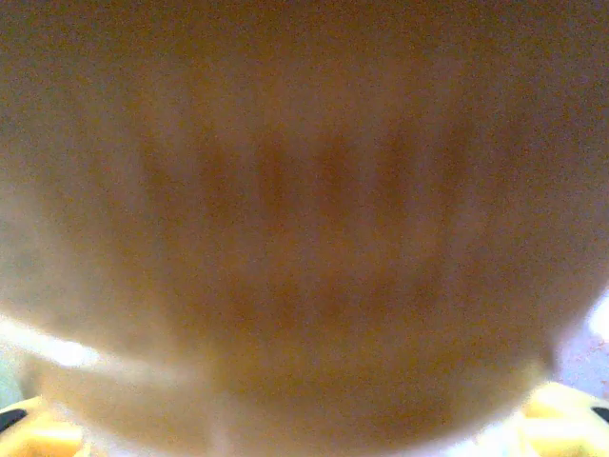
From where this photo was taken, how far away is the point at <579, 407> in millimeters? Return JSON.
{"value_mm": 62}
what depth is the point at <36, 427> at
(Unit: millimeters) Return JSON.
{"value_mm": 61}
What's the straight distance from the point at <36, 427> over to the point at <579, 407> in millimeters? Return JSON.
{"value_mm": 90}
